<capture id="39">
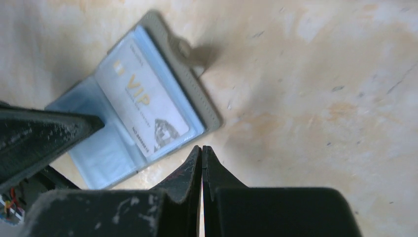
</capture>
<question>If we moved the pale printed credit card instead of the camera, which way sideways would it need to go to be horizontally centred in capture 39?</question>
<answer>right</answer>
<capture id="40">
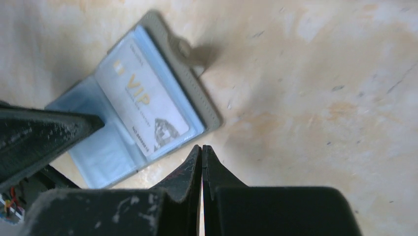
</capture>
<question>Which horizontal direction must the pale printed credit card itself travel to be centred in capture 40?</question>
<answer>right</answer>
